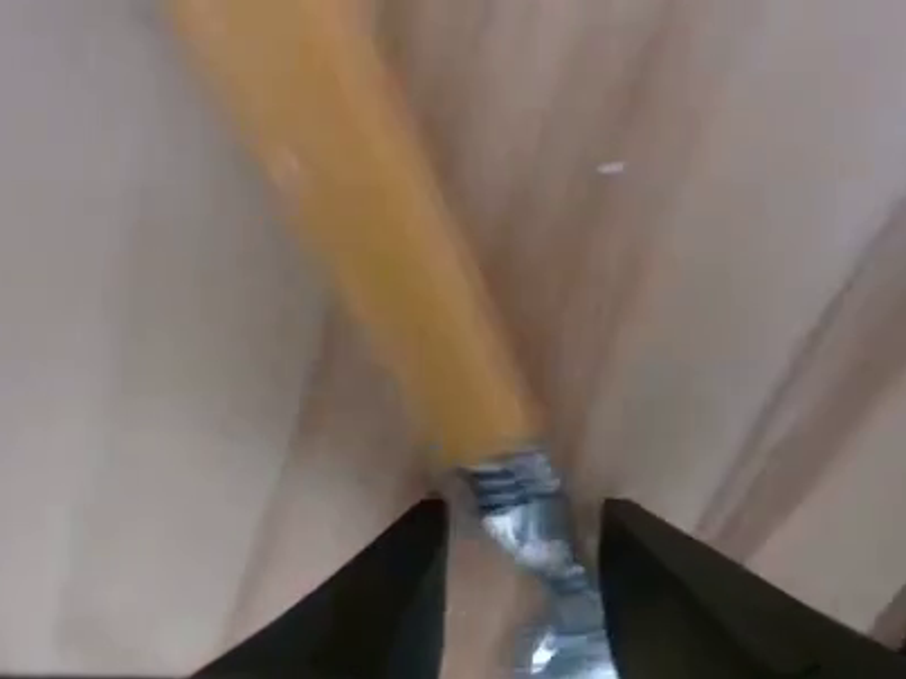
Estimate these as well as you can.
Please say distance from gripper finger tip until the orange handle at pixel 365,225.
5 cm

